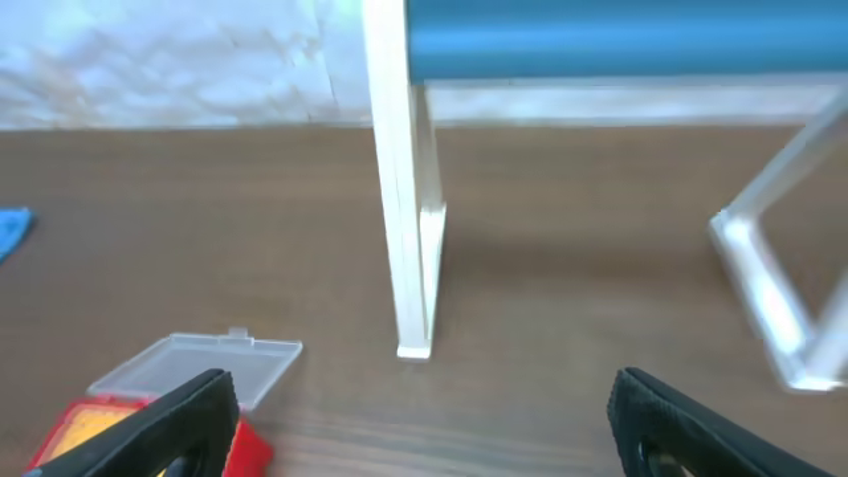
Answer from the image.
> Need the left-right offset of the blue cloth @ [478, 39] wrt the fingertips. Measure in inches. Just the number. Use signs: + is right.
1.0
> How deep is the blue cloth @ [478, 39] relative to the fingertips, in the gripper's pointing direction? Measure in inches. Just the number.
6.2
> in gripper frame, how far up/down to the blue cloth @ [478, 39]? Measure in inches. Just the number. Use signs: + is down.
-2.4
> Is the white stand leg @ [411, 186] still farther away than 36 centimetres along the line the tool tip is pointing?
No
